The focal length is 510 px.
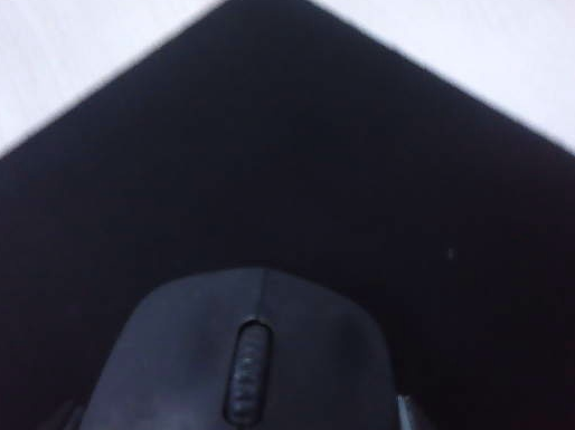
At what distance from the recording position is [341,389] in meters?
0.093

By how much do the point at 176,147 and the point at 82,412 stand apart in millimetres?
88

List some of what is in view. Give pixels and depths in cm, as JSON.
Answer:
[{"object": "black mouse", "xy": [246, 387], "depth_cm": 8.8}]

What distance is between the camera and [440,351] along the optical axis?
0.405 feet

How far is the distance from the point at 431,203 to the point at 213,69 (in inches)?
3.48

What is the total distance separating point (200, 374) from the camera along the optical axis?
3.54 inches

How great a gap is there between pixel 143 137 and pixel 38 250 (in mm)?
47

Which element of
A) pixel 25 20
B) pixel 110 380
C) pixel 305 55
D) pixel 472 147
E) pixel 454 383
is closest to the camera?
pixel 110 380

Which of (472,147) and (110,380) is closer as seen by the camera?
(110,380)

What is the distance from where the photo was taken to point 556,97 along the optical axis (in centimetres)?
15.9

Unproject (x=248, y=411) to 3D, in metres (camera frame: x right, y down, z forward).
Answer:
(-0.006, 0.033, 0.085)

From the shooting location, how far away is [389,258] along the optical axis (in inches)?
5.37

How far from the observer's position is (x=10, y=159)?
167 millimetres

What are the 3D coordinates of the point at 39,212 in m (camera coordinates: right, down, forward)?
(-0.075, -0.001, 0.155)

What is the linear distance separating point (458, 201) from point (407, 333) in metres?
0.041

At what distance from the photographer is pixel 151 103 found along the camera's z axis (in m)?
0.172

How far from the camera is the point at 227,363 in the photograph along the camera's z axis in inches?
3.58

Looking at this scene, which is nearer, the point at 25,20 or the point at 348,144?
the point at 348,144
